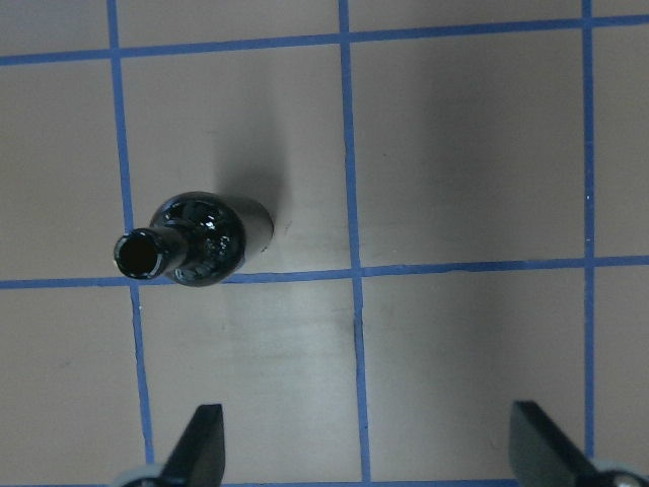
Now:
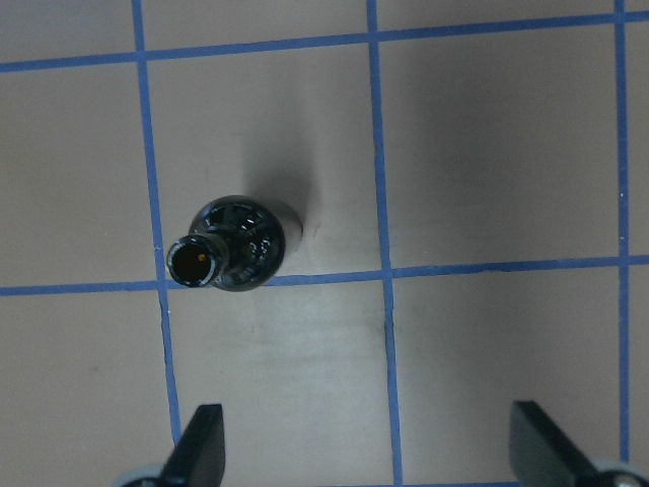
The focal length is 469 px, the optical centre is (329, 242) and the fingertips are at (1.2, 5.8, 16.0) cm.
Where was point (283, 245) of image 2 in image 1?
[243, 241]
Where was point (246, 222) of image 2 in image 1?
[207, 218]
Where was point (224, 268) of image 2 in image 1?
[182, 263]
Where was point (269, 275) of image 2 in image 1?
[229, 270]
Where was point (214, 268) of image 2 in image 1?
[160, 261]
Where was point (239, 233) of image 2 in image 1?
[197, 229]
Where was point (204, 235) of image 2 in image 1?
[154, 229]
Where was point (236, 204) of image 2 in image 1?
[198, 200]
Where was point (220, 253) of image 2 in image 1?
[167, 247]
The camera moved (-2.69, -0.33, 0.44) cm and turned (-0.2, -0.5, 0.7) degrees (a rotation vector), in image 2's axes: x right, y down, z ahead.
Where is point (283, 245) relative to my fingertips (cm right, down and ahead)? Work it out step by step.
In image 1: (243, 241)
Lens distortion: small
Corrected for the turn = (243, 241) rotated by (0.2, 0.5, -0.7) degrees = (247, 240)
Parallax in x = 247 - 283 = -36 px
Pixels from centre = 247 - 329 = -82 px
Depth = (focal length · move right - pixels from centre · move ahead) / parallax = (469 · (-2.69) - (-82) · 0.44) / (-36) = (-1261.61 - (-36.08)) / (-36) = -1225.53 / (-36) = 34.0 cm
Right of the camera = (x - centre x) · depth / focal length = (283 - 329) · 34.0 / 469 = -3.3 cm
Down from the camera = (y - centre y) · depth / focal length = (245 - 242) · 34.0 / 469 = 0.2 cm
Offset = (right, down, depth) - fingertips = (-3.3, 0.2, 34.0) - (1.2, 5.8, 16.0) = (-4.5, -5.6, 18.0) cm
Is that point where the fingertips would close? no
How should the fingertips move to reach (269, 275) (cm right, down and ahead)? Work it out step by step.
In image 1: (229, 270)
Lens distortion: small
Corrected for the turn = (229, 270) rotated by (0.2, 0.5, -0.7) degrees = (234, 270)
Parallax in x = 234 - 269 = -35 px
Pixels from centre = 234 - 329 = -95 px
Depth = (focal length · move right - pixels from centre · move ahead) / parallax = (469 · (-2.69) - (-95) · 0.44) / (-35) = (-1261.61 - (-41.8)) / (-35) = -1219.81 / (-35) = 34.9 cm
Right of the camera = (x - centre x) · depth / focal length = (269 - 329) · 34.9 / 469 = -4.5 cm
Down from the camera = (y - centre y) · depth / focal length = (275 - 242) · 34.9 / 469 = 2.5 cm
Offset = (right, down, depth) - fingertips = (-4.5, 2.5, 34.9) - (1.2, 5.8, 16.0) = (-5.7, -3.3, 18.9) cm
Is that point where the fingertips would close? no
